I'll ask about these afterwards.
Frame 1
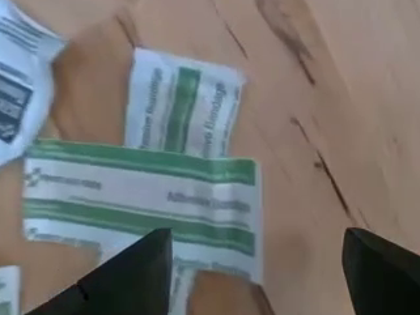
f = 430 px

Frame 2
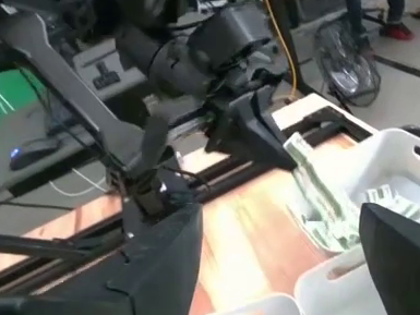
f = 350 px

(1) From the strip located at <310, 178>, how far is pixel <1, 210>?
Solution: 301.3 centimetres.
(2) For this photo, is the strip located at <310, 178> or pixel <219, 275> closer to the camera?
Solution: The strip located at <310, 178>.
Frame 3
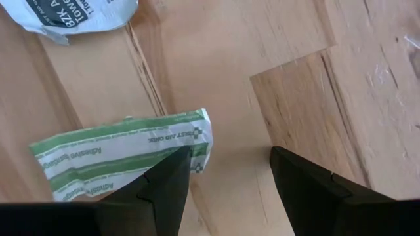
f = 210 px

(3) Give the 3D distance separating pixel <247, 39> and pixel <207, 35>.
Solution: 1.8 centimetres.
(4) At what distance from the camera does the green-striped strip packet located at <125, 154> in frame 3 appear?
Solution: 10.3 centimetres.
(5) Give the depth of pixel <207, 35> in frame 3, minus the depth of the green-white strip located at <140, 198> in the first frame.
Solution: -3.3 centimetres.
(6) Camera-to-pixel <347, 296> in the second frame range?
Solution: 36.9 centimetres.
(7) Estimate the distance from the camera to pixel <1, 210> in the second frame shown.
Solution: 281.4 centimetres.
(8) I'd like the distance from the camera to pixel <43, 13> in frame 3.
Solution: 9.2 centimetres.
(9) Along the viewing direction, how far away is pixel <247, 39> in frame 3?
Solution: 9.6 centimetres.
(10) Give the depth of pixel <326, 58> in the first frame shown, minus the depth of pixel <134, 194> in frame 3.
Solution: 5.5 centimetres.
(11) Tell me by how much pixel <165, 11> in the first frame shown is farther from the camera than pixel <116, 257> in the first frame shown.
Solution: 4.2 centimetres.
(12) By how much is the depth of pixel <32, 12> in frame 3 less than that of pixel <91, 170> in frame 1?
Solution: 4.3 centimetres.
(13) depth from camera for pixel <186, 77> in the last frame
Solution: 10.0 centimetres.
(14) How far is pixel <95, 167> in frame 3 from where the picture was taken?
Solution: 10.3 centimetres.
